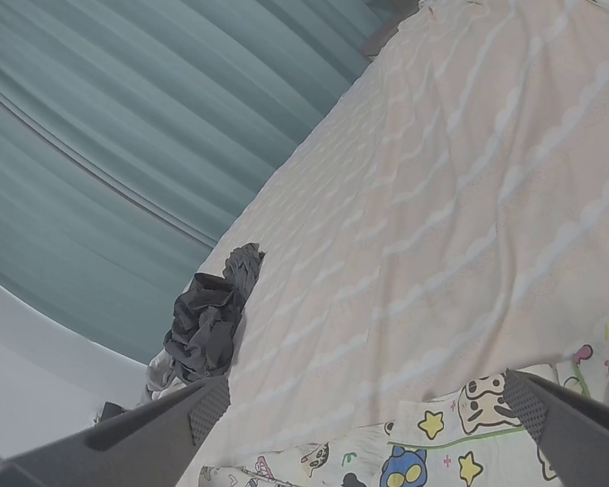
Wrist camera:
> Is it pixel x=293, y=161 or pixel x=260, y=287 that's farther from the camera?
pixel x=293, y=161
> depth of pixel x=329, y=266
48.6 cm
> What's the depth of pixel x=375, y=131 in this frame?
60.6 cm
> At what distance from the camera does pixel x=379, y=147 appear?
50.5 cm
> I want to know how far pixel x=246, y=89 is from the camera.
136.3 cm
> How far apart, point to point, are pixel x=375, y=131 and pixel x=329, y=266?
32.8 cm
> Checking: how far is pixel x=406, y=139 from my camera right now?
44.9 cm
